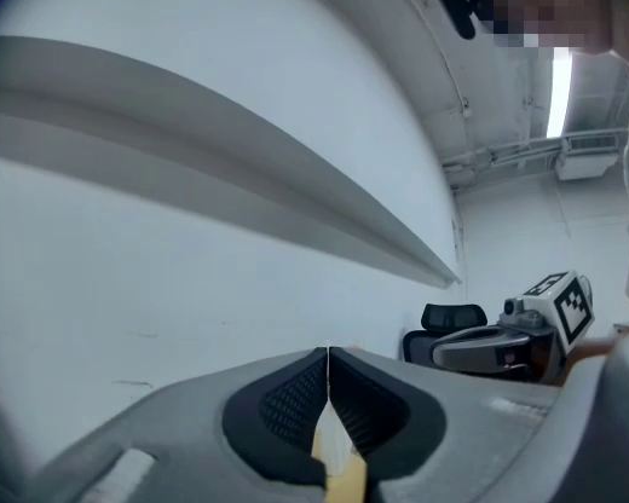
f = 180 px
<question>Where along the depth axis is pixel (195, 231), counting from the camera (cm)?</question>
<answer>34.4</answer>
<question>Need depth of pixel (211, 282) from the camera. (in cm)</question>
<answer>35.4</answer>
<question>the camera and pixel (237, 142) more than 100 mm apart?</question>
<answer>Yep</answer>
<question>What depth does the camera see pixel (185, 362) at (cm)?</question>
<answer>28.9</answer>
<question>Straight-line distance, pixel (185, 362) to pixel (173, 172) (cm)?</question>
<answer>38.3</answer>
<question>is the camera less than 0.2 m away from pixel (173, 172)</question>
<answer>Nope</answer>
